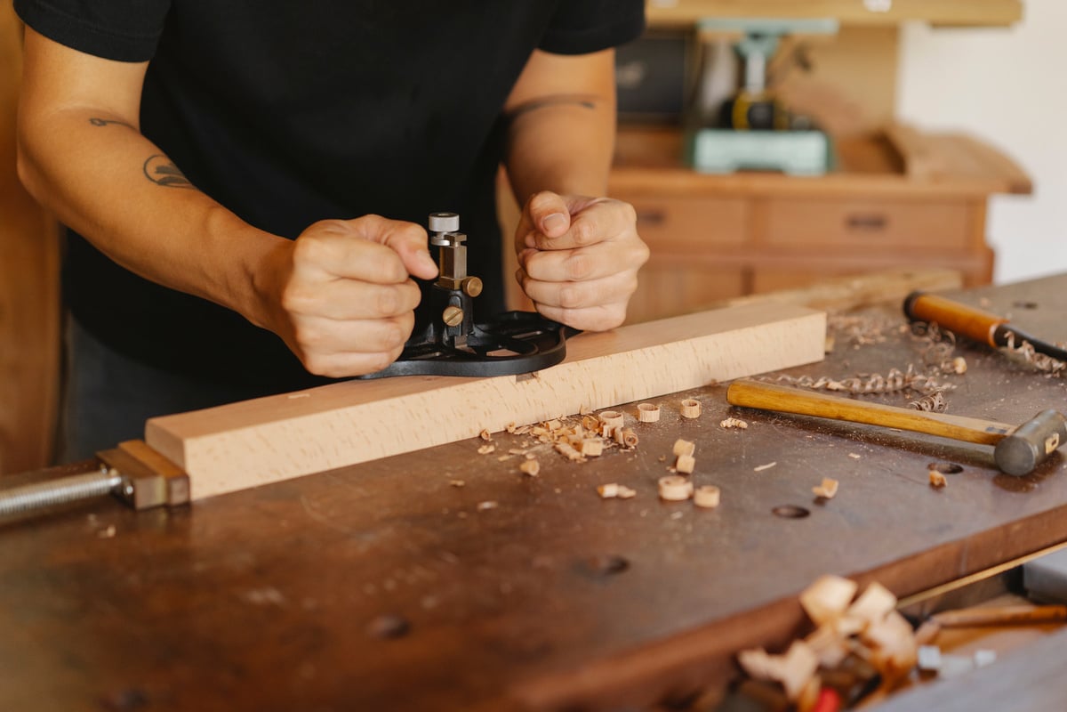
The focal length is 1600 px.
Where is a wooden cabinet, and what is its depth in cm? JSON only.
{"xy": [809, 217], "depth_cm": 260.3}
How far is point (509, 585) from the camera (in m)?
1.000
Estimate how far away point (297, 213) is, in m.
1.545
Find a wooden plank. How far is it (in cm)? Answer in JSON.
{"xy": [476, 401], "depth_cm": 121.6}
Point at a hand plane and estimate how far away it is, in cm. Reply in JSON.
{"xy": [463, 332], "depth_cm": 125.9}
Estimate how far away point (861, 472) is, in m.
1.152
